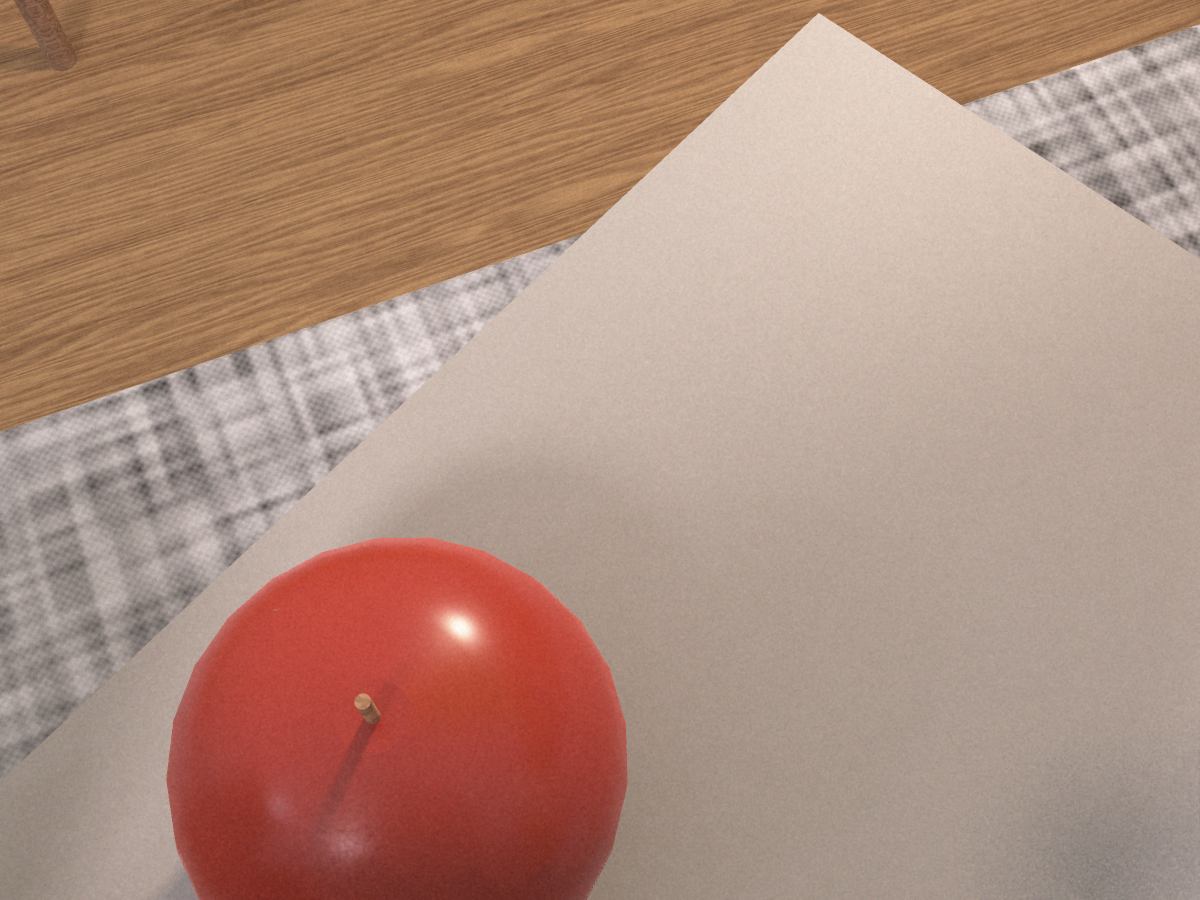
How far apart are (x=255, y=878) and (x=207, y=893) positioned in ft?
0.050

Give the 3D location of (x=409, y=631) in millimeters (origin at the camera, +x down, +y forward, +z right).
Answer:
(30, 209, -32)

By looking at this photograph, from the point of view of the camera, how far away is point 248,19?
128.4 cm

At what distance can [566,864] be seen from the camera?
8.30 inches

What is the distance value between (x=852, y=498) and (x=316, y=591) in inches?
5.46

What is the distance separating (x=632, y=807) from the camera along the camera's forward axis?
0.271m

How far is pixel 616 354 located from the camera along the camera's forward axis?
1.040 feet

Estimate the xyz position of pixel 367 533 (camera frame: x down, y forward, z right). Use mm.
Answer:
(20, 296, -55)

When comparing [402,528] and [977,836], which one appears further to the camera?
[402,528]

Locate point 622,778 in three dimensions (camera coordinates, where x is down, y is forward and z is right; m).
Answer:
(0.059, 0.226, 0.004)

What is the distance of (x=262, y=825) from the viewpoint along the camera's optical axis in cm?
19.9

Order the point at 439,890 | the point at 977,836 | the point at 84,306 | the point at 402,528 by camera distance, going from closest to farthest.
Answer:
the point at 439,890, the point at 977,836, the point at 402,528, the point at 84,306

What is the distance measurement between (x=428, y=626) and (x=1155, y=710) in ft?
0.561

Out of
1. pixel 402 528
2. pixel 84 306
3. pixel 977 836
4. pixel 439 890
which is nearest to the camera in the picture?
pixel 439 890

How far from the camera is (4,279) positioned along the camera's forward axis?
1.153m

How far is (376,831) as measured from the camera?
0.643ft

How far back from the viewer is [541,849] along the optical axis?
206mm

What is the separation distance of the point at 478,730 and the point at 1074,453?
17.7 cm

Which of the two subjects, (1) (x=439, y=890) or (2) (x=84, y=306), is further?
(2) (x=84, y=306)

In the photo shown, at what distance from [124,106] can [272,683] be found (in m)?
1.172

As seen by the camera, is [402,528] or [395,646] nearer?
[395,646]

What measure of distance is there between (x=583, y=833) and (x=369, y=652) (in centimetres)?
4.8

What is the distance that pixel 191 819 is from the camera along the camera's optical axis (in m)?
0.208
